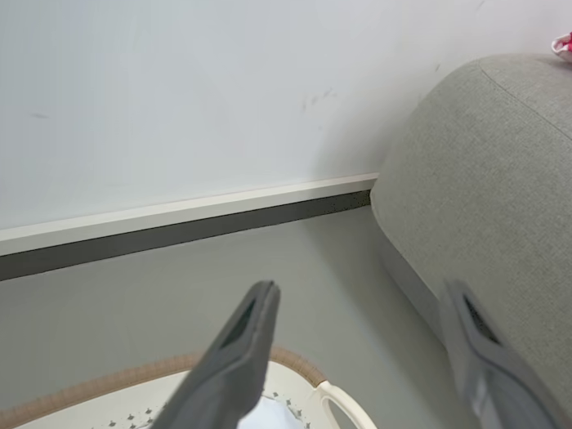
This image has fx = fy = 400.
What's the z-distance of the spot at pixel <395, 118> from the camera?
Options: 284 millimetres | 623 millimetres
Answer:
623 millimetres
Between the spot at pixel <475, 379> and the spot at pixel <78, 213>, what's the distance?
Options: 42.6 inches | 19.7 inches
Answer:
19.7 inches
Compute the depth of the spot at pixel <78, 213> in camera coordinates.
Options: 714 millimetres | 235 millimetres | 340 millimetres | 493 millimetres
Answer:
493 millimetres
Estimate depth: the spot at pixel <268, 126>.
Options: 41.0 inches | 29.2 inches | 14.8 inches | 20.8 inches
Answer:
20.8 inches
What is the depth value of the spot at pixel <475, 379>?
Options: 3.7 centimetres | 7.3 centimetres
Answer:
7.3 centimetres
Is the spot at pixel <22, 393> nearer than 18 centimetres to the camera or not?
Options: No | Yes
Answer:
No
